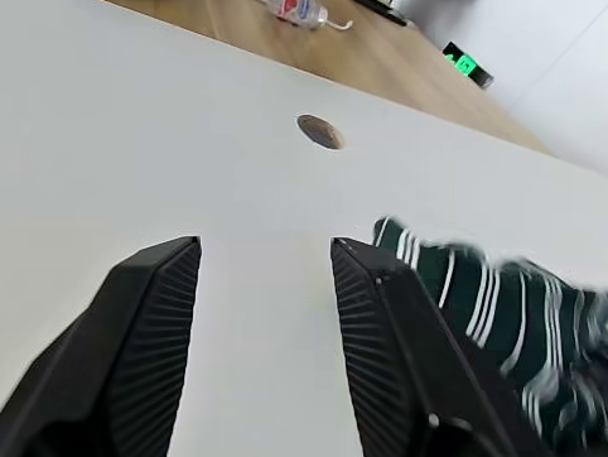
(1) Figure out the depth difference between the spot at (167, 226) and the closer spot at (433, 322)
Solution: 13.7 centimetres
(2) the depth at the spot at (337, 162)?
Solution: 33.2 centimetres
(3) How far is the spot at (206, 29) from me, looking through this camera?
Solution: 38.6 centimetres
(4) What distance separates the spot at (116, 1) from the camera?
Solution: 33.6 centimetres
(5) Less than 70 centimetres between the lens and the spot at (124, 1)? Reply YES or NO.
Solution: YES
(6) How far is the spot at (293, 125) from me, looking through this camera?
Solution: 33.9 centimetres
